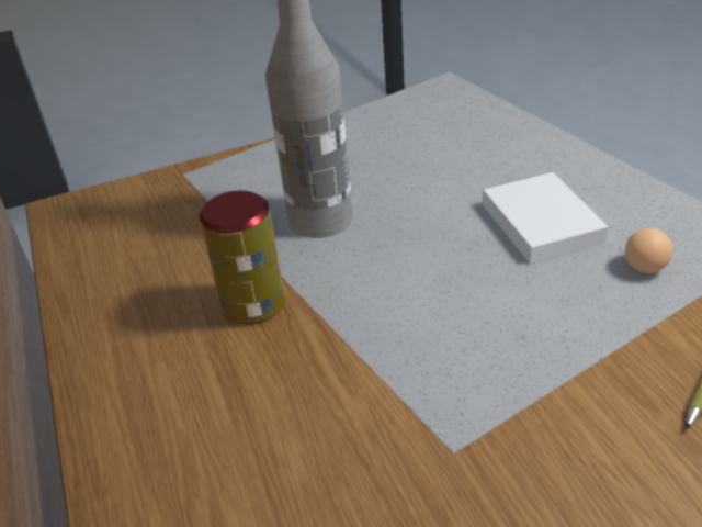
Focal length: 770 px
- Are the camera and pixel (68,227) separated by more than 200 cm? (yes/no)
- No.
- Tell me the distance from the viewpoint to the can at pixel (242,256).
- 72.0 cm.
- How far away from the viewer does the ball at pixel (648,250) sit?
- 76.0 cm.
- Say which is nearer to the lens: pixel (225,255) or the box at pixel (544,217).
- Pixel (225,255).
- What's the depth of pixel (179,225) in this frame?
- 92.2 cm.
- Tell me which of pixel (378,434) and pixel (331,58) sits nearer to the lens.
- Pixel (378,434).
